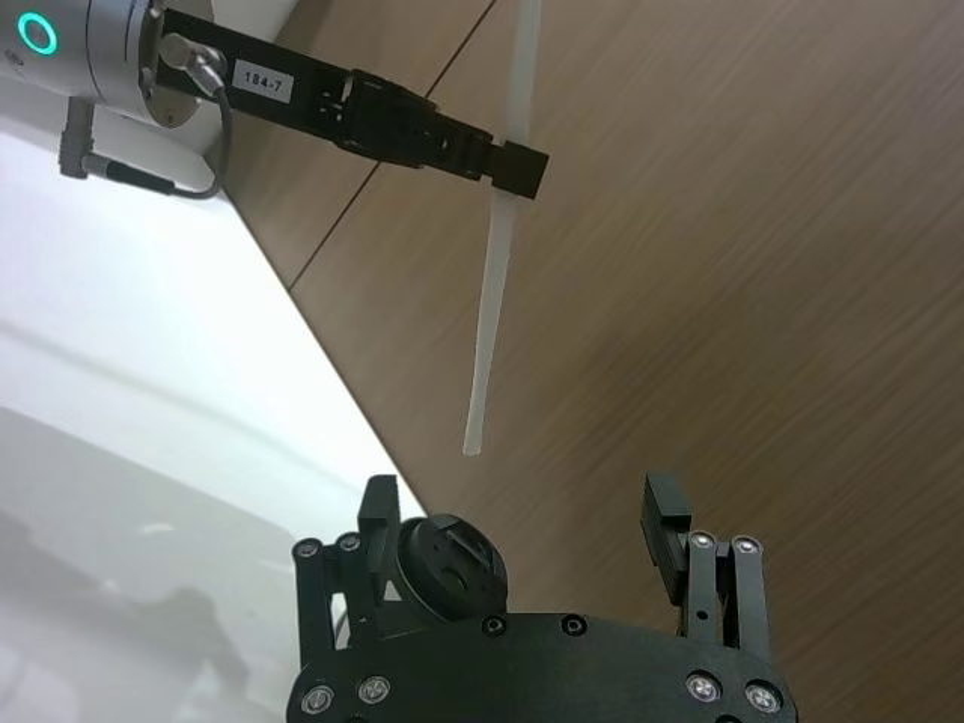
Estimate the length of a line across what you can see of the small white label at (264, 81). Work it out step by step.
Physical size ~ 2.1 cm
Edges: (234, 72), (291, 90)
Size in the image = sqrt((291 - 234)**2 + (90 - 72)**2) = 60 px
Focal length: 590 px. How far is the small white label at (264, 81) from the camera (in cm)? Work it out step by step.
Distance = focal length * physical size / size in the image = 590 * 2.1 / 60 = 20.6 cm
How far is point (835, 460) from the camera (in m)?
0.405
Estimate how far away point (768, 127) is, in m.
0.460
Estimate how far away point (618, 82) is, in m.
0.542
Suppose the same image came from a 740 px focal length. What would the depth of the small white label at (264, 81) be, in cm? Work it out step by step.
Distance = focal length * physical size / size in the image = 740 * 2.1 / 60 = 25.9 cm
